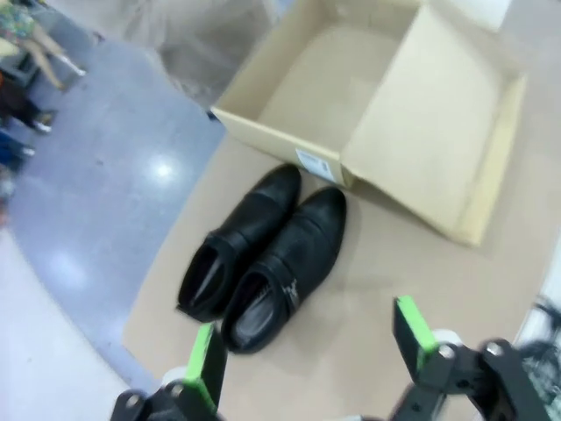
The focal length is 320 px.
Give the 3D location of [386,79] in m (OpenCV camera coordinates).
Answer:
(0.138, -0.182, 0.383)

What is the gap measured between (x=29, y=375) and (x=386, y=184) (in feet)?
7.492

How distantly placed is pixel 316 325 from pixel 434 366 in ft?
1.307

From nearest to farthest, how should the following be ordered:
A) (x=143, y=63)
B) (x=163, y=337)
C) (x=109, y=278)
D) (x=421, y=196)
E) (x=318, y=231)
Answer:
(x=421, y=196) → (x=318, y=231) → (x=163, y=337) → (x=109, y=278) → (x=143, y=63)

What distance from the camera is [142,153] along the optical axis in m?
1.841

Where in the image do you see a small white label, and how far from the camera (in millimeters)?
(312, 163), 438 millimeters

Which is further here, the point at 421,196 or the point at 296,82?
the point at 296,82

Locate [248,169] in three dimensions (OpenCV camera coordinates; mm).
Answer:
(-60, -80, 549)

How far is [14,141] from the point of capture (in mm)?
2198

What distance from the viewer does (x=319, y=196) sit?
1.524 ft

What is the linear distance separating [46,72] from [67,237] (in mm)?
1811

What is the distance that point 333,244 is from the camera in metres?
0.443

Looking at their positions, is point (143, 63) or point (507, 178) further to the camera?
point (143, 63)

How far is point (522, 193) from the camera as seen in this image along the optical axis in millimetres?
403

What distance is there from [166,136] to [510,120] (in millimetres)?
1796

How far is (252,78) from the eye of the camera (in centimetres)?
49.3

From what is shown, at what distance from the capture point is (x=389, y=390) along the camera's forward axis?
0.401 meters

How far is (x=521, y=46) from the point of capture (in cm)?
44.8
